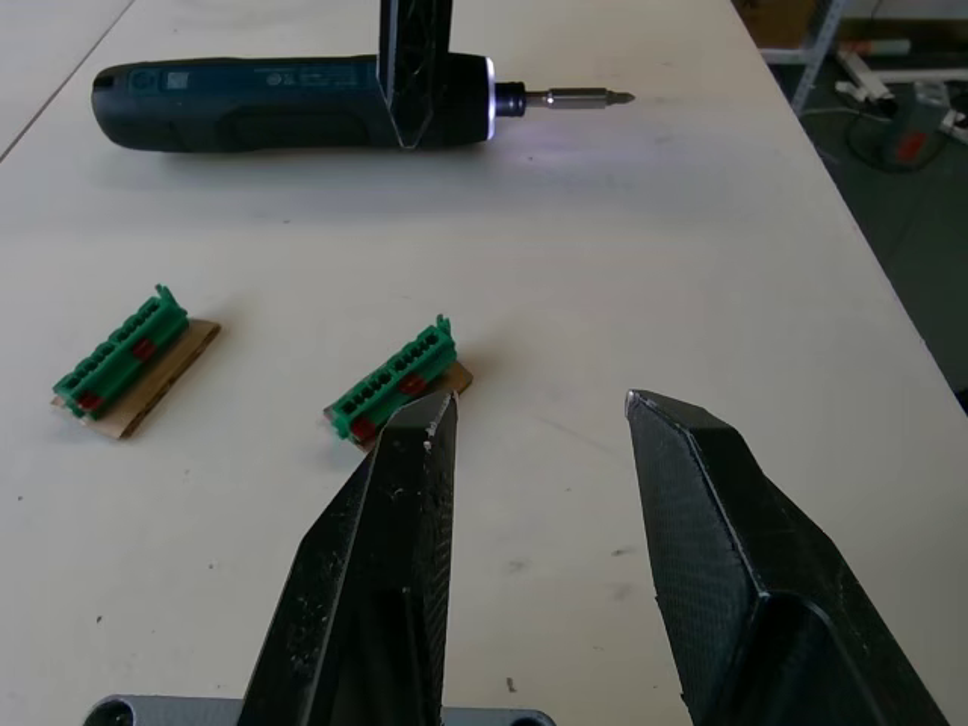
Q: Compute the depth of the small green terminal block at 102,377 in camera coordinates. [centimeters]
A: 18.5 cm
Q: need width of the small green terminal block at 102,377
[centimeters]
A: 1.4 cm
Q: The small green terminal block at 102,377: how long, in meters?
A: 0.046 m
